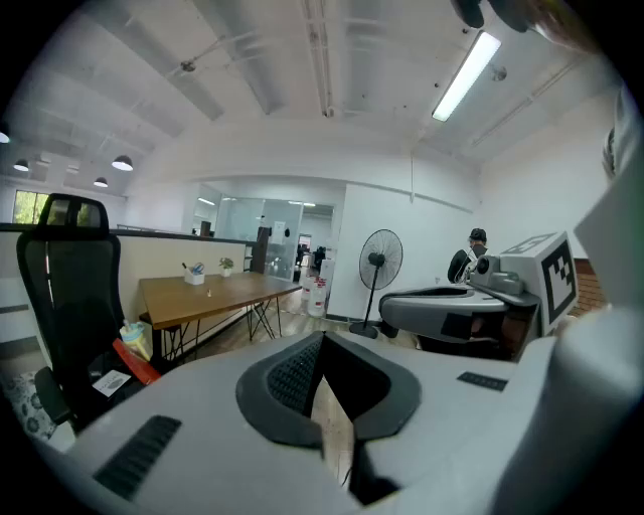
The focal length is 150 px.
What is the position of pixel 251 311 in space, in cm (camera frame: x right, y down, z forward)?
(-101.8, 78.6, 198.0)

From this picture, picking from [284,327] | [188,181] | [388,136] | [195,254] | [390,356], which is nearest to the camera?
[390,356]

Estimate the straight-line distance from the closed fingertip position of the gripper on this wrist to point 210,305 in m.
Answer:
0.727

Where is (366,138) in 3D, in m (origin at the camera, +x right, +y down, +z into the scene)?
(0.723, -1.934, 2.058)

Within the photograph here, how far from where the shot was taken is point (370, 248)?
6.604ft

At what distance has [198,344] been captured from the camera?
3.436 feet

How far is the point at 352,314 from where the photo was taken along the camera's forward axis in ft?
7.294

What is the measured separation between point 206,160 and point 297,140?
197.0 centimetres

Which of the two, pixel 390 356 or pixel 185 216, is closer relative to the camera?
pixel 390 356

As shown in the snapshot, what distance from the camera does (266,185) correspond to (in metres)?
4.071

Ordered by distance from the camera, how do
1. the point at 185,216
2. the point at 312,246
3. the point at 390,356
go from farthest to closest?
the point at 312,246 > the point at 185,216 > the point at 390,356

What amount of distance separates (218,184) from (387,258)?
456.5cm

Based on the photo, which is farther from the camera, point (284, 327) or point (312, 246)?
point (312, 246)

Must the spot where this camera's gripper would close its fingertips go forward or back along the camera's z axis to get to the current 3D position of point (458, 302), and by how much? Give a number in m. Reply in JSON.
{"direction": "back", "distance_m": 0.020}

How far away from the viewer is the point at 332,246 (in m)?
3.296

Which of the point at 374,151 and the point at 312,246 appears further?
the point at 312,246

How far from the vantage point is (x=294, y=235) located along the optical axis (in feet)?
13.946

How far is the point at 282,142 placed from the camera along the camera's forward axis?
219.1 cm

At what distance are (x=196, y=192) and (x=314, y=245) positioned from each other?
11.811 ft

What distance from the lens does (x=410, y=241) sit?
2.074 meters

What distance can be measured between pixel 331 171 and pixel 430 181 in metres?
1.593

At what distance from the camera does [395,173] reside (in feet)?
6.687

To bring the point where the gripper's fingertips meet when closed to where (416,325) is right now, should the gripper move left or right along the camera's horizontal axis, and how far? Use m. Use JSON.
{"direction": "right", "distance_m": 0.067}

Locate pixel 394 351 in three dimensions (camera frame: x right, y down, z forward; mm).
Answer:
(37, 49, 66)

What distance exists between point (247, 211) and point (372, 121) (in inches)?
160.12

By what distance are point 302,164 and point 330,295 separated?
210.1 cm

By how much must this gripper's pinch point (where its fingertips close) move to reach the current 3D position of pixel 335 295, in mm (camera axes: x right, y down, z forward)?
(191, 538, 2147)
